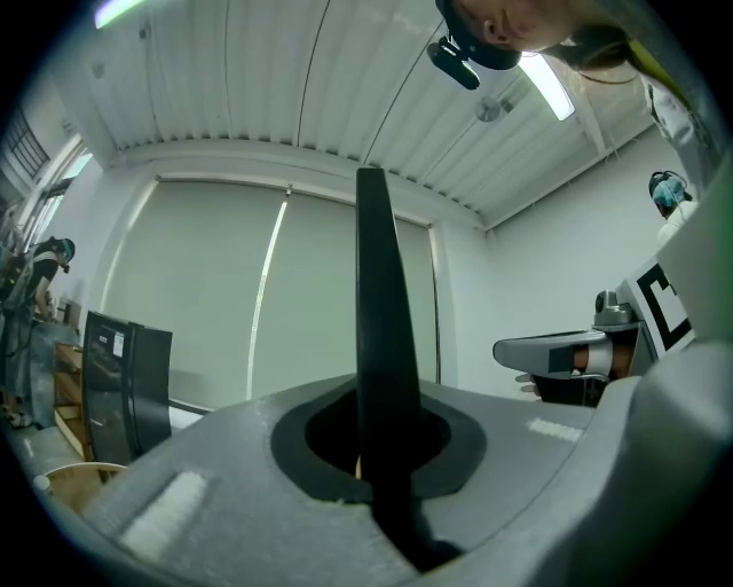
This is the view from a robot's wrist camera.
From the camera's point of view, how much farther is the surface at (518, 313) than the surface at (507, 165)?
0.40 m

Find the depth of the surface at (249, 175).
1.31 m

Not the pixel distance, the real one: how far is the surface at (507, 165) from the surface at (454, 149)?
0.69 m

